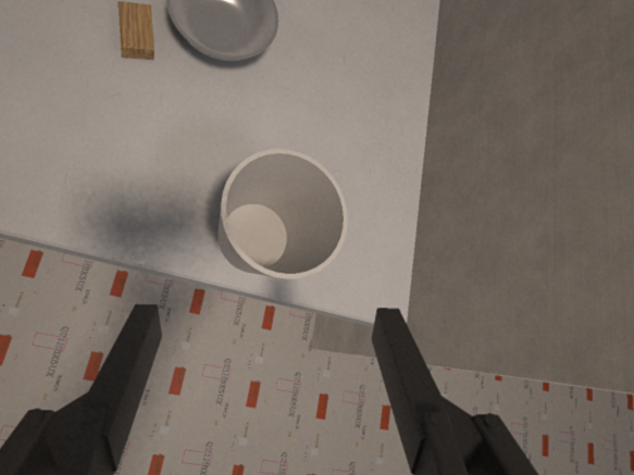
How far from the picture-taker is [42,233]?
261 millimetres

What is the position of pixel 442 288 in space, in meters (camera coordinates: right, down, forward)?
(0.201, 0.083, 0.694)

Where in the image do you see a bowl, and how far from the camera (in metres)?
(222, 12), 0.347 metres

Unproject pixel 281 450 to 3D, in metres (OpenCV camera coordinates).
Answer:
(-0.092, 0.527, 1.018)

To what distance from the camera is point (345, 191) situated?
36.6 centimetres

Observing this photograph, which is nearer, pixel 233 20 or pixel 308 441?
pixel 233 20

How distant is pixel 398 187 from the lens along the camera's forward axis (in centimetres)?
39.0

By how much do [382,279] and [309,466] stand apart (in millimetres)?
868

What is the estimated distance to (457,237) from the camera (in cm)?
69.4

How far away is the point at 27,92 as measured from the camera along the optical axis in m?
0.274

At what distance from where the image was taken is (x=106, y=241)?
0.277 metres

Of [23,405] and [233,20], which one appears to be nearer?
[233,20]

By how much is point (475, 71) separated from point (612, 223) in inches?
16.20

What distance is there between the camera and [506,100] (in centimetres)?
67.7

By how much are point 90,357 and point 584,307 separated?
91.8 cm

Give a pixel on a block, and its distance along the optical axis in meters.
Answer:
(136,30), 0.300 meters

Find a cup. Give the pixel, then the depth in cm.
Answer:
[282,215], 32.7 cm

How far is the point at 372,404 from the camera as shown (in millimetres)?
1143

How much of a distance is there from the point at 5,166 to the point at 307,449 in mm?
996
